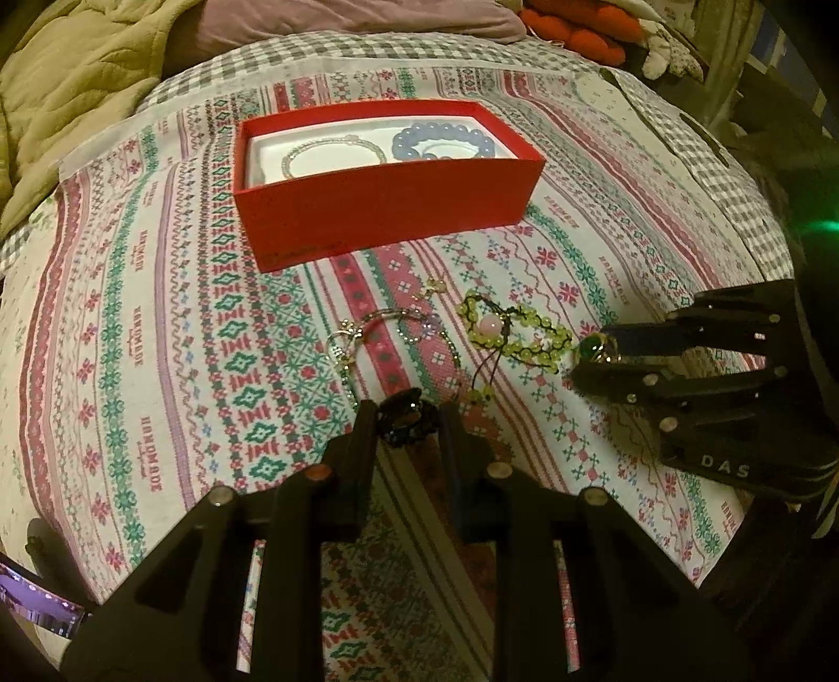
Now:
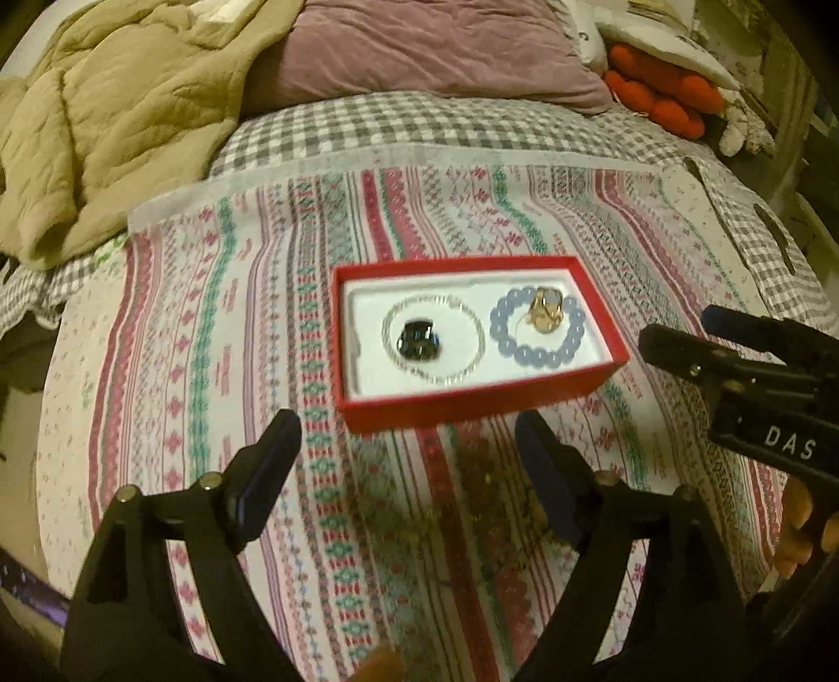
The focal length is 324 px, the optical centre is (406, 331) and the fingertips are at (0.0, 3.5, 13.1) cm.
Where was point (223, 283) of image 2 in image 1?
[144, 188]
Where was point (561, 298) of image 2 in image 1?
[467, 132]
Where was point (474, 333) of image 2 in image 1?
[375, 159]
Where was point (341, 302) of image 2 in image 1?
[246, 147]
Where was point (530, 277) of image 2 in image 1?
[434, 119]
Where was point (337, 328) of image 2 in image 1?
[242, 164]
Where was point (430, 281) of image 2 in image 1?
[332, 127]
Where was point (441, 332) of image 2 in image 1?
[342, 162]
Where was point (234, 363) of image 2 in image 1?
[150, 243]
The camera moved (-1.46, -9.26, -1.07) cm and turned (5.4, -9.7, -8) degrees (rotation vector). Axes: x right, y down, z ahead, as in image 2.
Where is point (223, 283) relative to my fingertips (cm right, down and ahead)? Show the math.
Same point in image 1: (144, 188)
Lens distortion: too large to triangulate
Depth by eye ~ 25.6 cm
Right of the camera ~ -16.4 cm
Down from the camera ~ -4.3 cm
Offset = (right, down, depth) - fingertips = (-16.4, -4.3, 25.6) - (0.0, 3.5, 13.1) = (-16.4, -7.8, 12.5) cm
If I closed now, would that point be between the fingertips? no
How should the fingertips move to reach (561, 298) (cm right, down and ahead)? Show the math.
Same point in image 1: (467, 132)
Lens distortion: too large to triangulate
Depth by eye ~ 19.8 cm
Right of the camera ~ 10.4 cm
Down from the camera ~ -2.2 cm
Offset = (right, down, depth) - fingertips = (10.4, -2.2, 19.8) - (0.0, 3.5, 13.1) = (10.4, -5.7, 6.7) cm
If I closed now, would that point be between the fingertips? no
